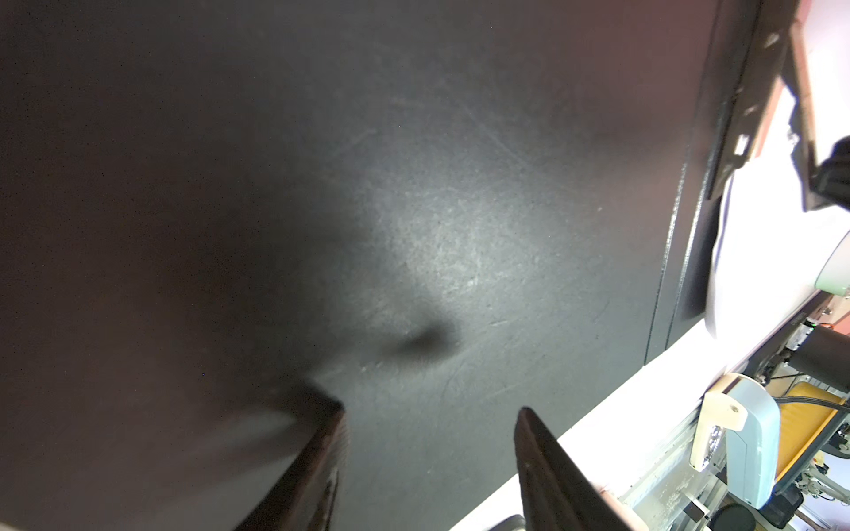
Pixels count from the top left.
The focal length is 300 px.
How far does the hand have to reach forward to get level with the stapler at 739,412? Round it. 0.14 meters
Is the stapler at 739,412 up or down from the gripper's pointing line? down
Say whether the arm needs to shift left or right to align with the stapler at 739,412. right
